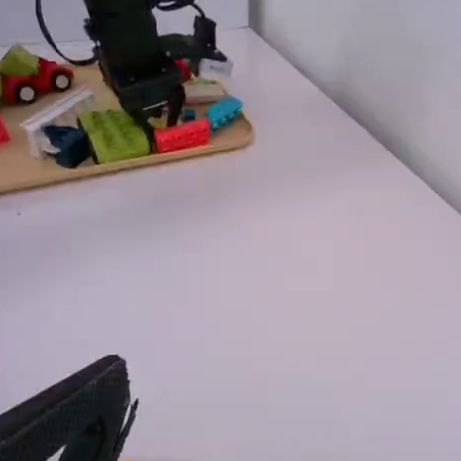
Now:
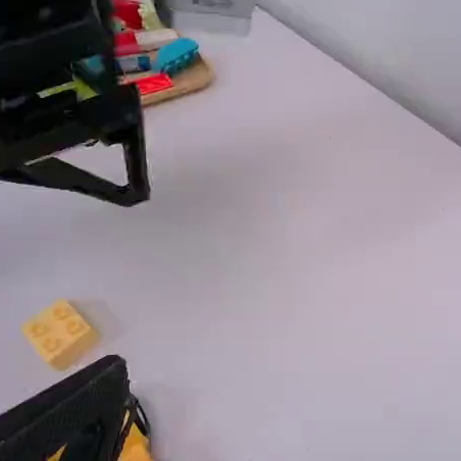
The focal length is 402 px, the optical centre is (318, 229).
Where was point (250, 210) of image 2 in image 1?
[278, 279]
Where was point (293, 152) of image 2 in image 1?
[324, 223]
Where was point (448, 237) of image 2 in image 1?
out of view
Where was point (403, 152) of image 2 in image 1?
[431, 237]
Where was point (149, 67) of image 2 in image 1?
[193, 119]
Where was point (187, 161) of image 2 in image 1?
[220, 219]
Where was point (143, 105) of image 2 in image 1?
[183, 156]
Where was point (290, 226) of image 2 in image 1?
[316, 302]
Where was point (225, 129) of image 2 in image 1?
[260, 190]
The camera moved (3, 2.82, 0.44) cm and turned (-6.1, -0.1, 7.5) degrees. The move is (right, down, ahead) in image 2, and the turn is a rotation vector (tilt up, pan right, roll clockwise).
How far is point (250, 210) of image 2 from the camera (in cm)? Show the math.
In image 1: (278, 279)
Lens distortion: small
Corrected for the turn = (278, 279) rotated by (6.1, 0.1, -7.5) degrees = (283, 241)
Parallax in x = 283 - 250 = 33 px
Pixels from centre = 283 - 318 = -35 px
Depth = (focal length * move right - pixels from centre * move ahead) / parallax = (402 * 3 - (-35) * 0.44) / 33 = (1206 - (-15.4)) / 33 = 1221.4 / 33 = 37.0 cm
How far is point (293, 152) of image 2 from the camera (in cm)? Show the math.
In image 1: (324, 223)
Lens distortion: small
Corrected for the turn = (324, 223) rotated by (6.1, 0.1, -7.5) degrees = (321, 179)
Parallax in x = 321 - 293 = 28 px
Pixels from centre = 321 - 318 = 3 px
Depth = (focal length * move right - pixels from centre * move ahead) / parallax = (402 * 3 - 3 * 0.44) / 28 = (1206 - 1.32) / 28 = 1204.68 / 28 = 43.0 cm
